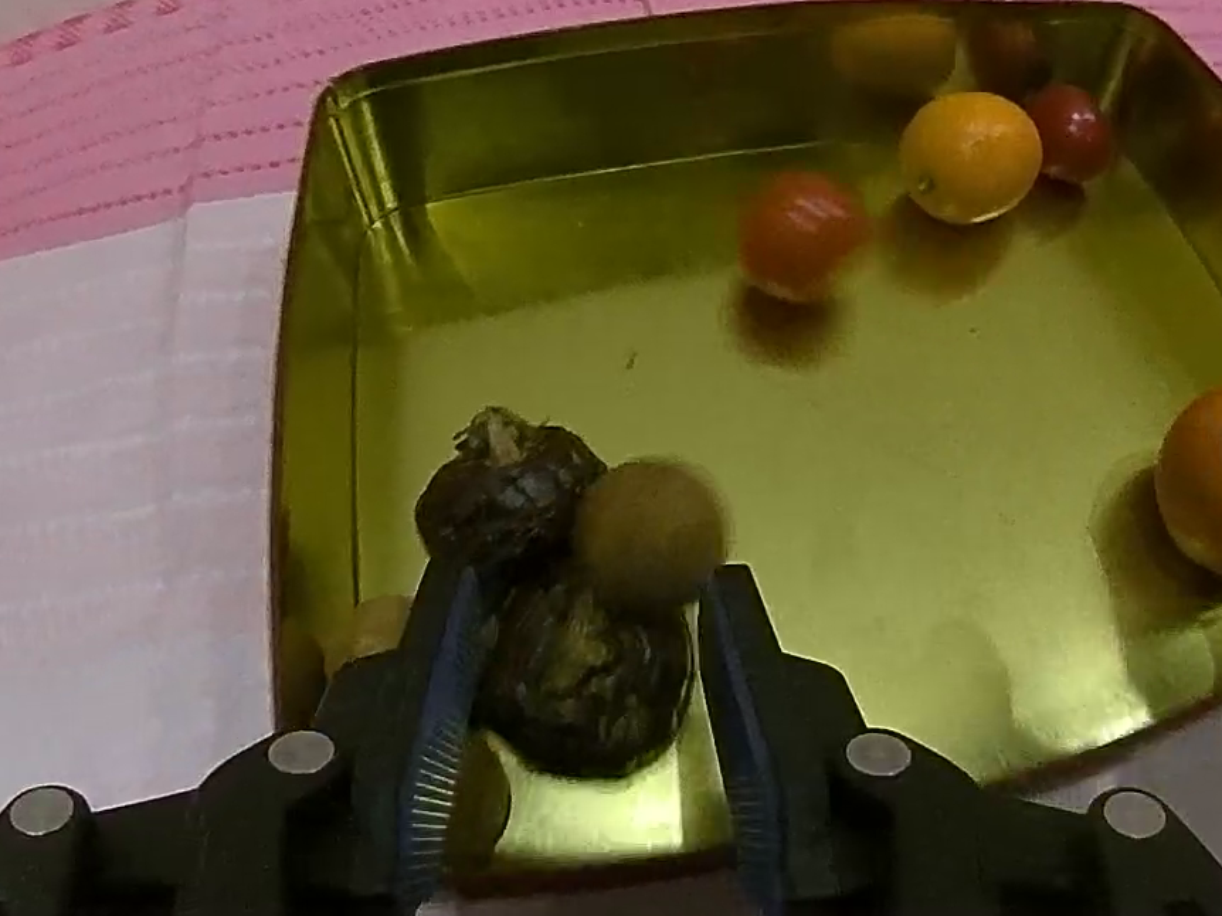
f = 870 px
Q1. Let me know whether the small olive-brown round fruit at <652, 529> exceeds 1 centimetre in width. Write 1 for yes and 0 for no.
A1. 1

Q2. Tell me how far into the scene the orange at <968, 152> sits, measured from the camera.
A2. 19.7 centimetres

